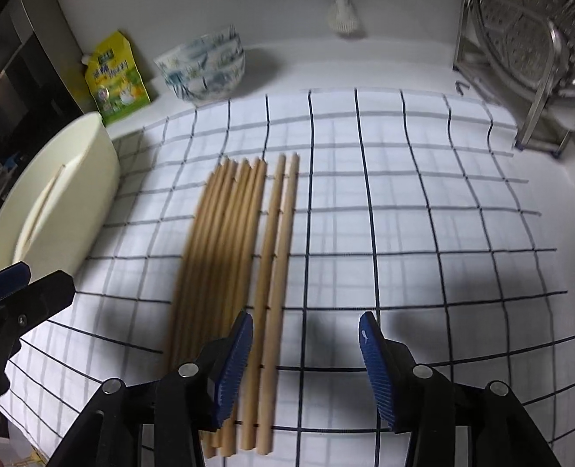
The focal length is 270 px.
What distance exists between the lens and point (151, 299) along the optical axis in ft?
0.638

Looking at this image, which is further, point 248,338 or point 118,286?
point 118,286

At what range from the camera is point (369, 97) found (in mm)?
238

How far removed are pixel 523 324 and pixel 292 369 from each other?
0.167 metres

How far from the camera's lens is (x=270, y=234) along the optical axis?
0.203 meters

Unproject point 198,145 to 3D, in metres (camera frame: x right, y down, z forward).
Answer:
(-0.103, -0.103, 0.286)

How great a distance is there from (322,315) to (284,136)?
186 mm

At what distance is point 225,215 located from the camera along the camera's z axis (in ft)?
0.724

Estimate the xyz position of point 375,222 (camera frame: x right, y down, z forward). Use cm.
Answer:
(6.5, -0.9, 19.4)

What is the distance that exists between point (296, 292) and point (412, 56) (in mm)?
419

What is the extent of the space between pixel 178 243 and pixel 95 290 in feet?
0.351

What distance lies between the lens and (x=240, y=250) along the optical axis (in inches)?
7.83

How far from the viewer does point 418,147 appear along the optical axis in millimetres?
229

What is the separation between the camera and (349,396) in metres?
0.134

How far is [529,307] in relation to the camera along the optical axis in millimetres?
130

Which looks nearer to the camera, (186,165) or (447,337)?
(447,337)

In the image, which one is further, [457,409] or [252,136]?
[252,136]

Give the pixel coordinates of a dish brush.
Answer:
(342, 9)
